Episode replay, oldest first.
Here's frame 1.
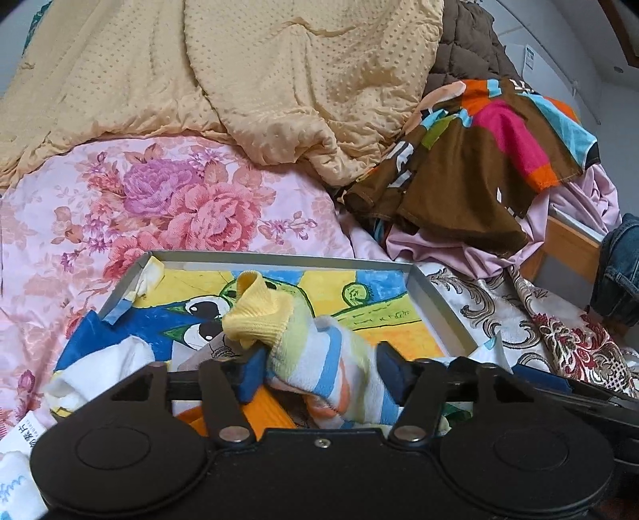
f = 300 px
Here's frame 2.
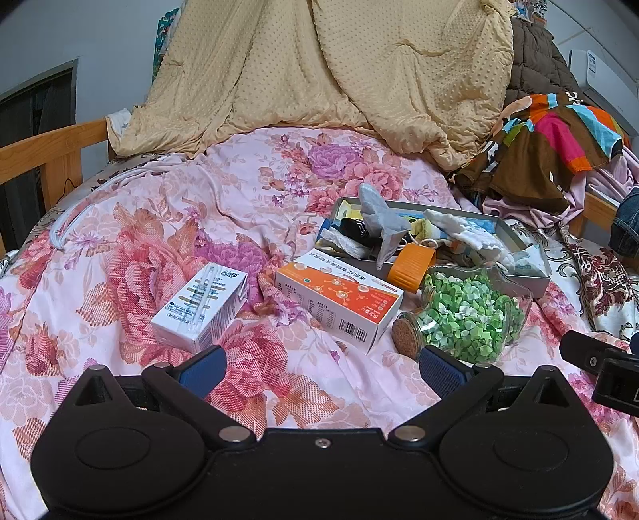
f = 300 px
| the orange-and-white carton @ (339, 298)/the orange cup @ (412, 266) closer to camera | the orange-and-white carton |
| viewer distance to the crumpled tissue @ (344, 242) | 38.1 centimetres |
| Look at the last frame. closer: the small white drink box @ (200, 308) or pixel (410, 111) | the small white drink box @ (200, 308) |
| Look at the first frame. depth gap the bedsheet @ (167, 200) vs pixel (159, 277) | 8.1 centimetres |
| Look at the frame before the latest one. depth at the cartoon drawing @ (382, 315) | 34.1 centimetres |
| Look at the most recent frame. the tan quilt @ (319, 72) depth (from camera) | 77.1 centimetres |
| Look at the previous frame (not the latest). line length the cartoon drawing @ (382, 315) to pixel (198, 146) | 42.7 centimetres |
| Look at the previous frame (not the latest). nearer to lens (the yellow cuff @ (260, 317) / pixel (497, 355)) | the yellow cuff @ (260, 317) |
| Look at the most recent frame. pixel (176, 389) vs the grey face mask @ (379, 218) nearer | pixel (176, 389) |
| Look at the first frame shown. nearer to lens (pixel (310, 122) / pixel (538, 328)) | pixel (538, 328) |
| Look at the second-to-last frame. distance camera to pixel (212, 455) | 5.1 centimetres |
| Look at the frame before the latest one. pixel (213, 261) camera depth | 36.1 centimetres |
